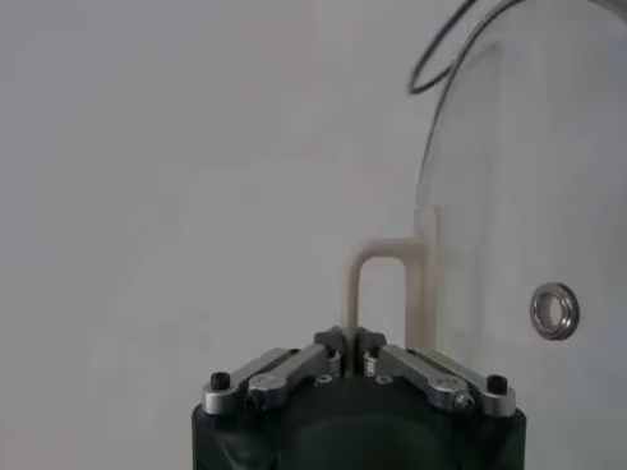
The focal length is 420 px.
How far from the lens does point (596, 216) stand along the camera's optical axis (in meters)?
0.32

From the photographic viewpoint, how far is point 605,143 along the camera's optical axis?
1.021 feet

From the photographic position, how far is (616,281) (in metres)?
0.29

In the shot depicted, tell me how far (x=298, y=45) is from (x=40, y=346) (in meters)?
0.50

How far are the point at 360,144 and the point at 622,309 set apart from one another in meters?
0.31

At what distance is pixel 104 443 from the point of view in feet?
1.77

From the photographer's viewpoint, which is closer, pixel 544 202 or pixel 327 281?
pixel 544 202

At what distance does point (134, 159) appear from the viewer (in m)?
0.52

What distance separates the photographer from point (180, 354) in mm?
522

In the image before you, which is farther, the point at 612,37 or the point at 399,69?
the point at 399,69

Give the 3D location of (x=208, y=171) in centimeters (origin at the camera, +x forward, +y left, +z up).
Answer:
(51.2, 12.7, 7.6)

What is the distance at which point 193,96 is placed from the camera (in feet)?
1.68

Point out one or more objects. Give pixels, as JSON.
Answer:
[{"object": "lid", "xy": [579, 217]}]

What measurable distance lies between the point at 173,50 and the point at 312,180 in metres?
0.23

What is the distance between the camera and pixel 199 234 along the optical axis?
515 millimetres

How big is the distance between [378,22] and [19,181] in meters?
0.49

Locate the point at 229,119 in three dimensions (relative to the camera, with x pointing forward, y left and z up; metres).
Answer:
(0.510, 0.102, 0.139)

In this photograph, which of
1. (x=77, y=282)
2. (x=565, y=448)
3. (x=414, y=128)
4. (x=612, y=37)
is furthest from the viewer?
(x=77, y=282)
